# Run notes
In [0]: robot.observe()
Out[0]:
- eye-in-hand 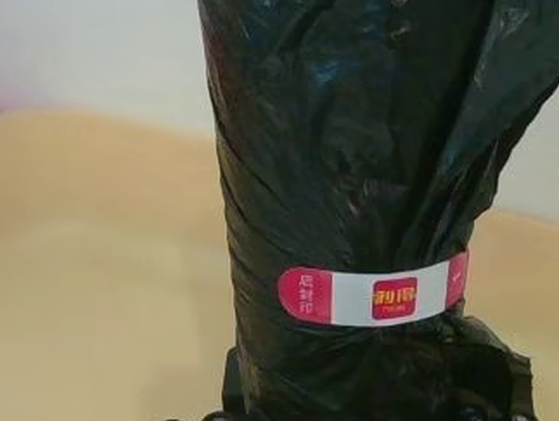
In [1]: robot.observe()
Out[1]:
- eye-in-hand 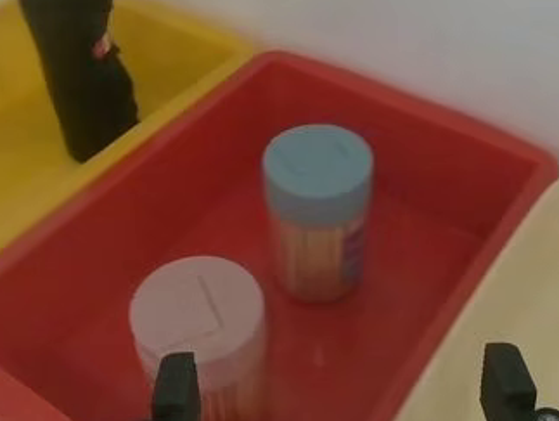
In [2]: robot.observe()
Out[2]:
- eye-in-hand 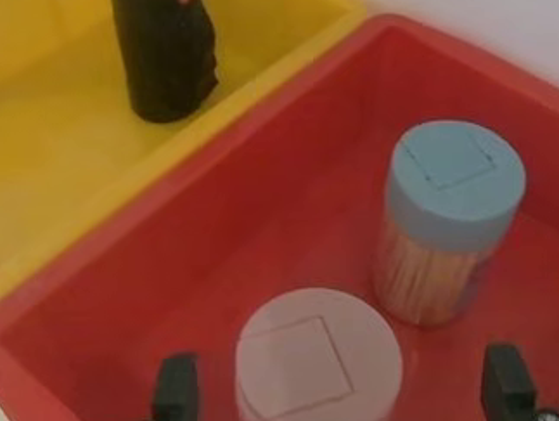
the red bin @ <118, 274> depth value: 0.25 meters
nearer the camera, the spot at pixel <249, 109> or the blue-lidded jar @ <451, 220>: the blue-lidded jar @ <451, 220>
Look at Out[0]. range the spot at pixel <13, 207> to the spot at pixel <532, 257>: 0.28 meters
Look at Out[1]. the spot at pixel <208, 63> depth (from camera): 0.42 meters
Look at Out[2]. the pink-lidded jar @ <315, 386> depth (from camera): 0.19 meters
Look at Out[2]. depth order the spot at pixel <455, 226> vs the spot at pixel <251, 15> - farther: the spot at pixel <251, 15>
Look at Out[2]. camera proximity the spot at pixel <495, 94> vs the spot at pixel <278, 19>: the spot at pixel <495, 94>
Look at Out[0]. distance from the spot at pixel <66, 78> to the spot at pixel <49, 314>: 0.12 meters
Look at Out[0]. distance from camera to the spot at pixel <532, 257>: 0.34 meters
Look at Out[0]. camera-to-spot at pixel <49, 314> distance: 0.36 meters
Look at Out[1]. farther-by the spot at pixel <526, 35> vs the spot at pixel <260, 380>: 0.05 meters
